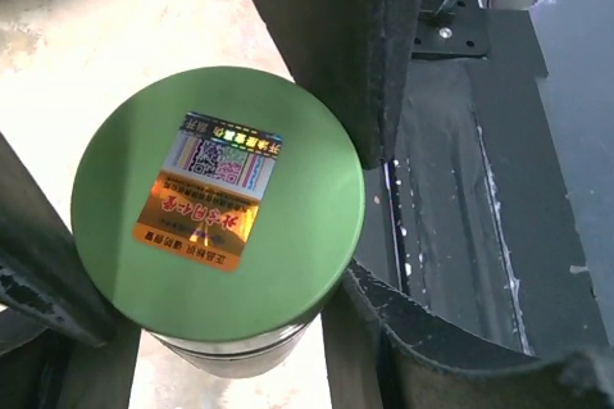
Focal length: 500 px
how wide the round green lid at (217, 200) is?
5.0 centimeters
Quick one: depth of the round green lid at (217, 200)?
8.5 centimeters
